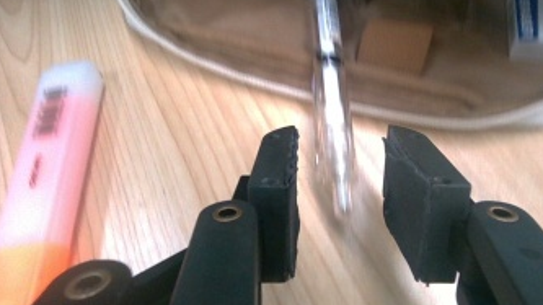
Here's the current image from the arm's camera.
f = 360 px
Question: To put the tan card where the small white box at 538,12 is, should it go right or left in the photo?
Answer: Right.

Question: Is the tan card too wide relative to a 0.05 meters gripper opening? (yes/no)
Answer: No.

